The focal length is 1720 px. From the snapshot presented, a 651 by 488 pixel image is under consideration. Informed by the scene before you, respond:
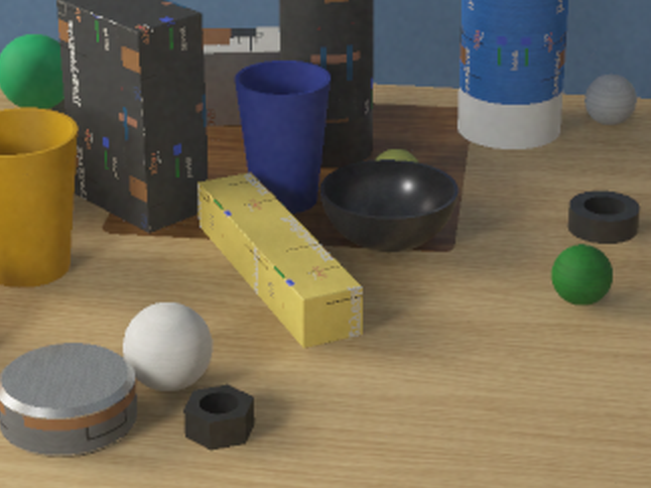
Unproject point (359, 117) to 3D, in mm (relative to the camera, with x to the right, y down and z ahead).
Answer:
(28, -102, 1398)

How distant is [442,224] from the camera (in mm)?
1258

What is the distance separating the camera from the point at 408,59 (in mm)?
1876

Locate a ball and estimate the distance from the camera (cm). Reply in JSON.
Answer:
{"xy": [31, 71], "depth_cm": 147.6}

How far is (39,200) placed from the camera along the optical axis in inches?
47.04

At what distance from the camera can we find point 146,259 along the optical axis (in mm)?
1269

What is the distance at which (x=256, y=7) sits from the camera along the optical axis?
1874mm

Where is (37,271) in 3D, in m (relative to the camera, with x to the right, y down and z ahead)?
(-0.204, 0.019, 1.225)

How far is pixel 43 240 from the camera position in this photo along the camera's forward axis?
121.4cm

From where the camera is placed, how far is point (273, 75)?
1340mm

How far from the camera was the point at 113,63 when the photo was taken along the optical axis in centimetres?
126.4
